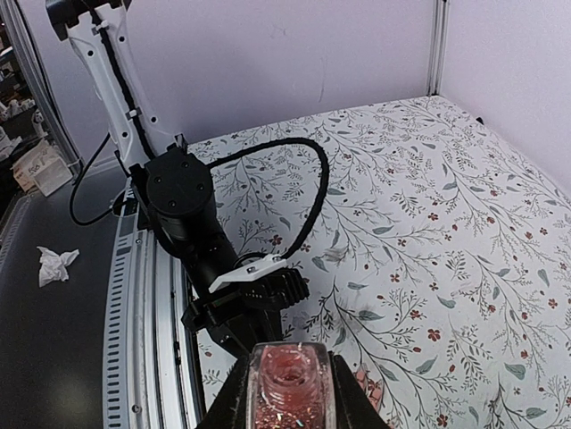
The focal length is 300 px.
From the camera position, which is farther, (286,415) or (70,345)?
(70,345)

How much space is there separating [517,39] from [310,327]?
0.70 m

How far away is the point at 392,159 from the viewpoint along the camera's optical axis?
558 millimetres

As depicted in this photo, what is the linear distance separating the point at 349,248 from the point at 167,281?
26.5 cm

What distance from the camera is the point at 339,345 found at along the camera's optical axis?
32.5 centimetres

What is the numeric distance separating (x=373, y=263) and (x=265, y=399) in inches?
14.06

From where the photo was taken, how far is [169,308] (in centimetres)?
37.9

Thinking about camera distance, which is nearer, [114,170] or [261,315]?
[261,315]

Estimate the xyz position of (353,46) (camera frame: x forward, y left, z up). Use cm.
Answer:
(67.7, -17.0, 41.6)

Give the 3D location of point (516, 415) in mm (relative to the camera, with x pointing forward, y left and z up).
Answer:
(220, -258, -227)

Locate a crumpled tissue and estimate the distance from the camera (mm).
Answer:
[56,263], 419 mm

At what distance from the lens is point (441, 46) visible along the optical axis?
691mm

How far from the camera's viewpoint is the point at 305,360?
2.94 inches

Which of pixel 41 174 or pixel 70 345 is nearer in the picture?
pixel 70 345

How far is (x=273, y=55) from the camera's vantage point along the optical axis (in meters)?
0.65

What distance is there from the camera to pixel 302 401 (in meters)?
0.07

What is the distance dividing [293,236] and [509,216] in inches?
14.63

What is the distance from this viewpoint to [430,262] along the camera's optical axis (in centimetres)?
38.7
